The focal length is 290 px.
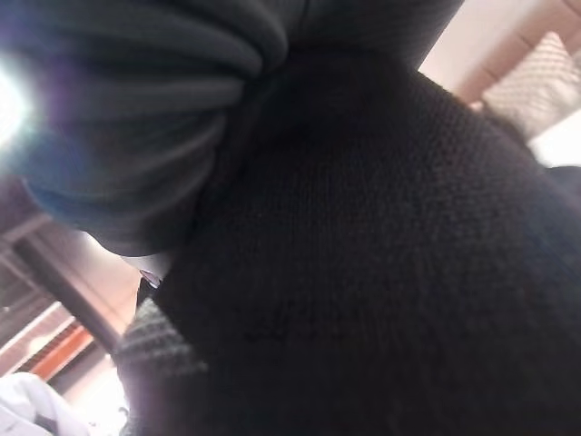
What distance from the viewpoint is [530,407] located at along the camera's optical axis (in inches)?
1.53

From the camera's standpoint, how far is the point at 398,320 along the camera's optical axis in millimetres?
48

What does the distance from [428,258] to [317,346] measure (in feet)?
0.084

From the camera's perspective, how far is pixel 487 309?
0.152ft

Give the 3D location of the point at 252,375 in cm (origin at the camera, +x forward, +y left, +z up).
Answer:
(5.0, 0.4, -2.5)

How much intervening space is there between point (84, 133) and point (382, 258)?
0.180 feet

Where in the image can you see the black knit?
(363,272)

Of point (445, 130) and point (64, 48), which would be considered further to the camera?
point (445, 130)

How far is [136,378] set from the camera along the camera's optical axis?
60 mm

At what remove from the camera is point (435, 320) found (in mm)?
47

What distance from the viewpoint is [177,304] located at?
64mm

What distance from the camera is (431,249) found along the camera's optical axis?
53 millimetres

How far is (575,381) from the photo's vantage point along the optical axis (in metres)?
0.039

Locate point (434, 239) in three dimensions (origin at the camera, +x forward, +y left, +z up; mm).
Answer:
(53, -29, -1)
